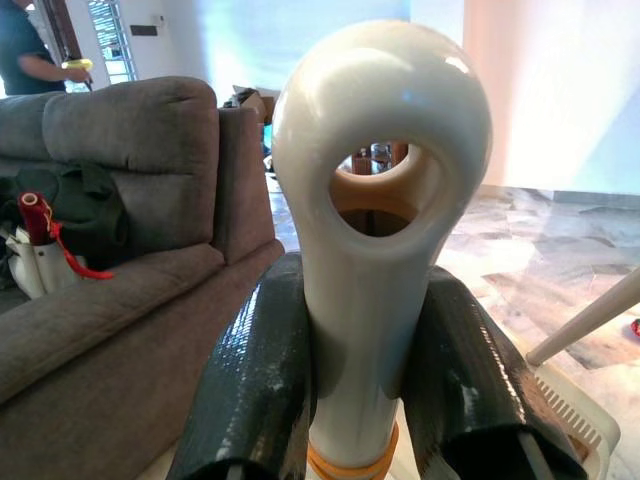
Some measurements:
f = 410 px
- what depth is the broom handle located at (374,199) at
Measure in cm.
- 6.8 cm
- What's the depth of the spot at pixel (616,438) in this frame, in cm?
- 46.8 cm
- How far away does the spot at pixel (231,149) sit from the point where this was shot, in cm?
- 98.1 cm
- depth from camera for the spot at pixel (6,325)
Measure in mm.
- 794 mm
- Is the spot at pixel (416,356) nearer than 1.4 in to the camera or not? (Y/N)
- N
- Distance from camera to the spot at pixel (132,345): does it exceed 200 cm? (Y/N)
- N
